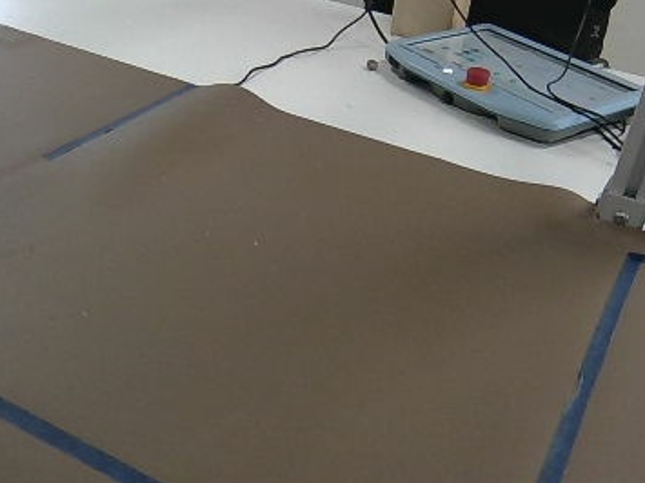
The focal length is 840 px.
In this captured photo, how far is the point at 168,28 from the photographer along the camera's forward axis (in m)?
1.201

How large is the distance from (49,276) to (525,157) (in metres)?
0.613

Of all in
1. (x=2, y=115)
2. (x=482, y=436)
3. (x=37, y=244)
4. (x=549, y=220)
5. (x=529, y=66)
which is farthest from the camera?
(x=529, y=66)

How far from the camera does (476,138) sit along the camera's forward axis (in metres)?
0.980

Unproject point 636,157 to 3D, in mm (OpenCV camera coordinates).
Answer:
(212, -57, 578)

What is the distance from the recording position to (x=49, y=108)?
686 mm

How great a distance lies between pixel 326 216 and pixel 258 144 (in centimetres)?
11.8

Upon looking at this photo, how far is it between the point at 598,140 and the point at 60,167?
0.658m

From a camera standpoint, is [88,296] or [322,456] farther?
[88,296]

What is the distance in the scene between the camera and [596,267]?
1.847 ft

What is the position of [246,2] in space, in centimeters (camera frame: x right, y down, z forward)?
(-12.3, -38.5, 134.8)

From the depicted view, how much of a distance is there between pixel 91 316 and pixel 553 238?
0.318 meters

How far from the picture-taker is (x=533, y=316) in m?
0.509

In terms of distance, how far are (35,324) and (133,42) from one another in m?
0.759

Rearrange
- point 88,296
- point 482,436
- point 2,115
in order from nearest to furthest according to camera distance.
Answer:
point 482,436
point 88,296
point 2,115

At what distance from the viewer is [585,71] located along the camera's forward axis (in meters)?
1.125

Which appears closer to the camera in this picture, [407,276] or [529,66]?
[407,276]

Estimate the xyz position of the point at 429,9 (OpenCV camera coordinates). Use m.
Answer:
(0.157, -0.341, 1.246)

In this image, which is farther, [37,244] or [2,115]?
[2,115]

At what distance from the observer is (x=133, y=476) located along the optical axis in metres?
0.368

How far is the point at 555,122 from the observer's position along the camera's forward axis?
97.3 cm

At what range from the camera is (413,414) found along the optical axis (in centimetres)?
42.3

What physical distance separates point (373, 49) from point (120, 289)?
81.5cm
